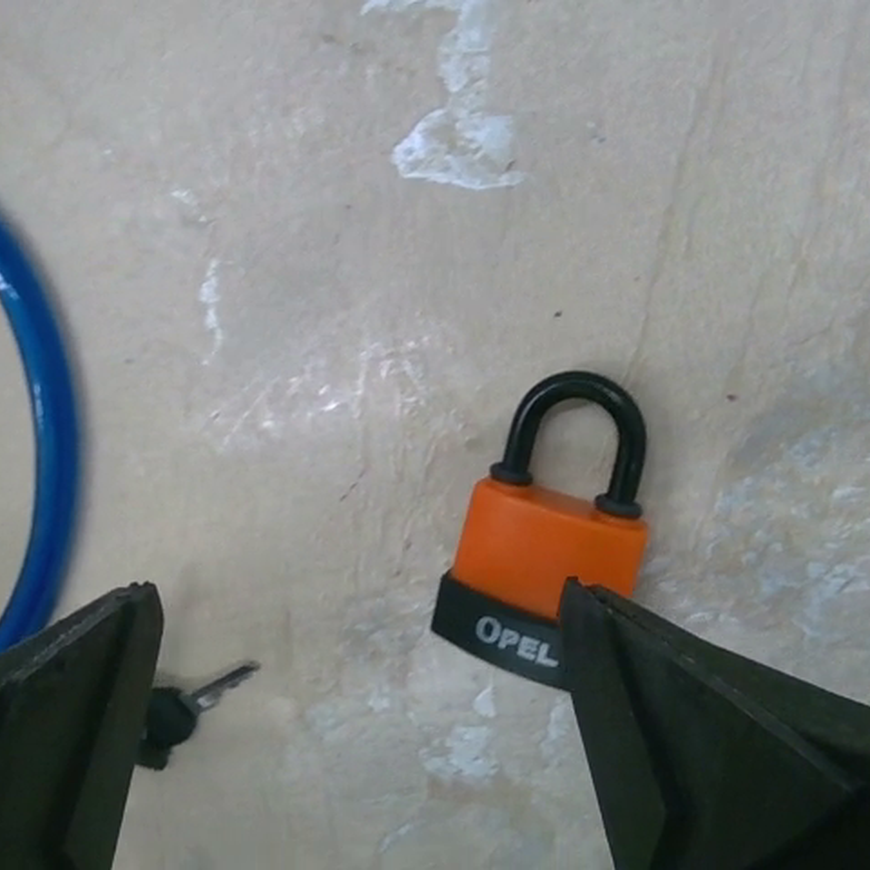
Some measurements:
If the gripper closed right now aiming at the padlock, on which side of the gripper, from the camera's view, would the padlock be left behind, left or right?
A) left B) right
B) right
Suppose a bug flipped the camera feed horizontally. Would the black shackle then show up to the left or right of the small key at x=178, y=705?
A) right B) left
B) left
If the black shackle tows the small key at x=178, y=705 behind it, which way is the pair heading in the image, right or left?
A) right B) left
A) right
